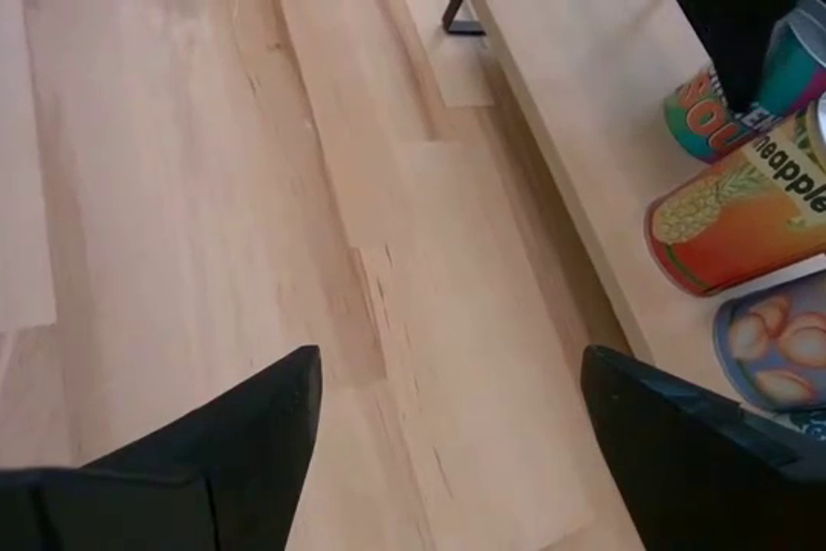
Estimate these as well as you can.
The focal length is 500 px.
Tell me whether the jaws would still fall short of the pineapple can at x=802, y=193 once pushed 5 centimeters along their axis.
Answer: Yes.
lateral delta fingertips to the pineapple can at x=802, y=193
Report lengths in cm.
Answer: Taken left-right from the claw, the pineapple can at x=802, y=193 is located 16.2 centimeters right.
